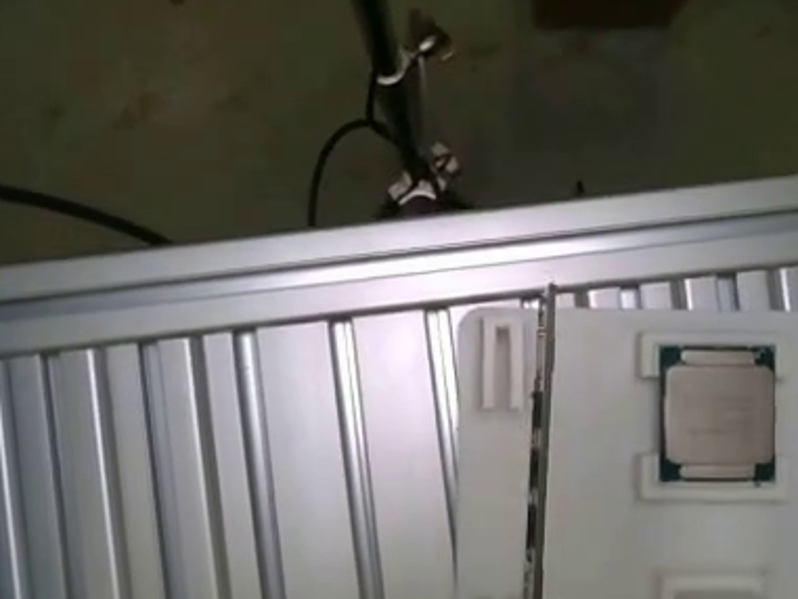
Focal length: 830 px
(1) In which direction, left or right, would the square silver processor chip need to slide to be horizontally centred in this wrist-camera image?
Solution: left
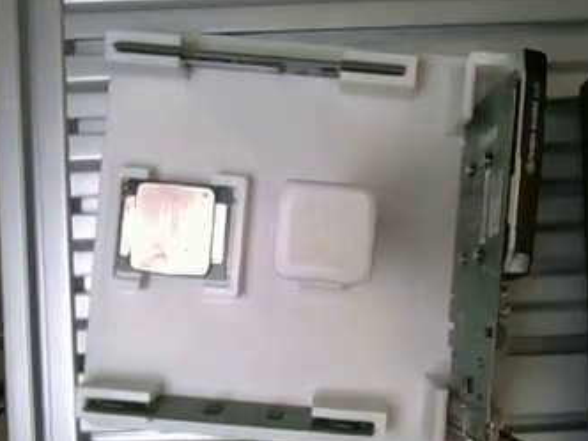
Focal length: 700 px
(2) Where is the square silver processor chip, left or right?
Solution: left
